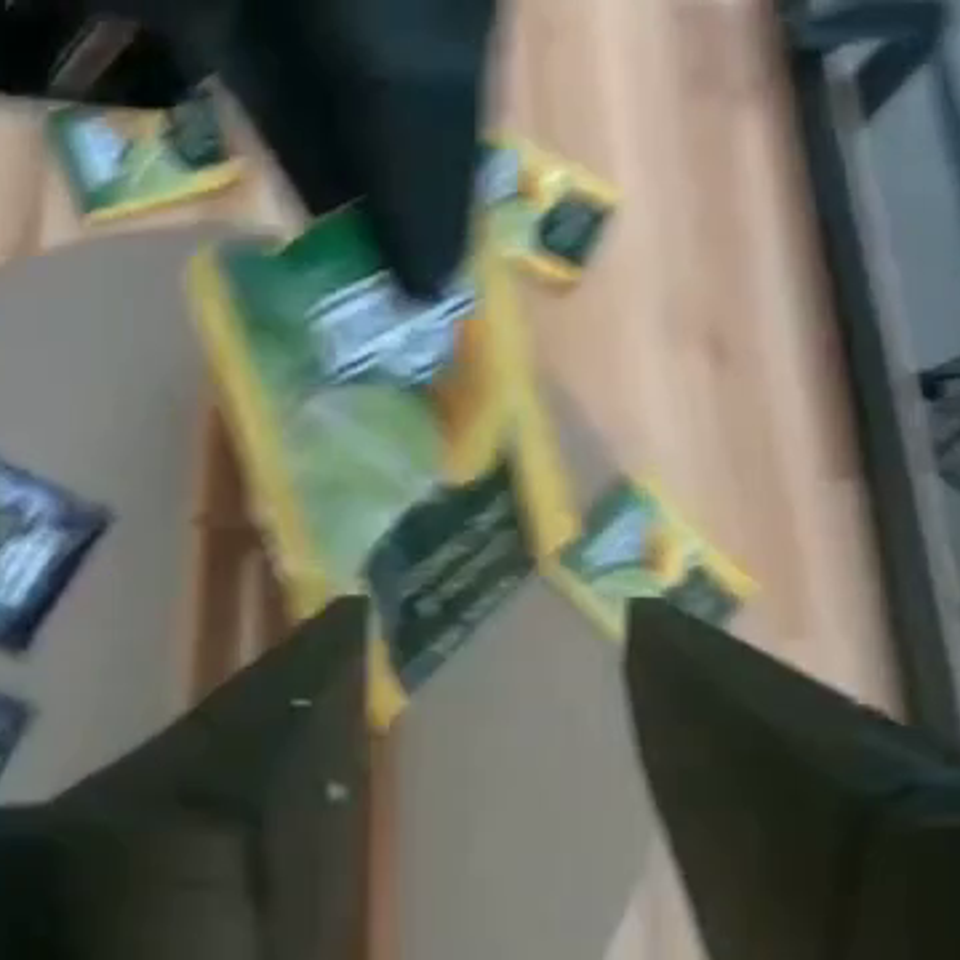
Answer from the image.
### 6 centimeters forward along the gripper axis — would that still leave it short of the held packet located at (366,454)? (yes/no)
No.

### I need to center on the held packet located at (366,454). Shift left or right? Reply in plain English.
For alignment with the held packet located at (366,454), the direction of travel is left.

